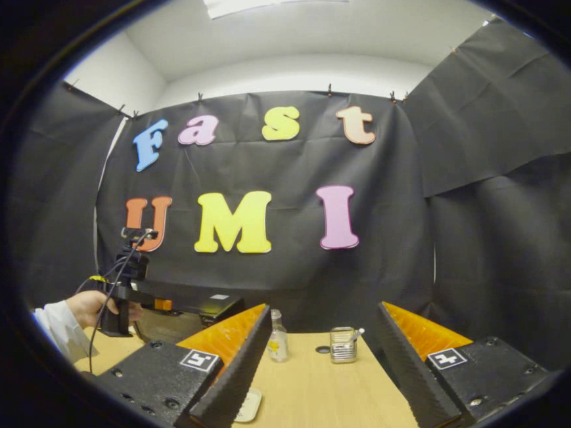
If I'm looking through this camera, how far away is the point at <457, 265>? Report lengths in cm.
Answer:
59.7 centimeters
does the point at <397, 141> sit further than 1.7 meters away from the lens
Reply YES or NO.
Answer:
NO
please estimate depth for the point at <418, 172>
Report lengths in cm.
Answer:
86.6 centimeters
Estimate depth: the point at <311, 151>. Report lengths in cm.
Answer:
94.5 centimeters
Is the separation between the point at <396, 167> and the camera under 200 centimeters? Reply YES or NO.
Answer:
YES
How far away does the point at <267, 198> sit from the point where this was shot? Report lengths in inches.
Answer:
35.7 inches
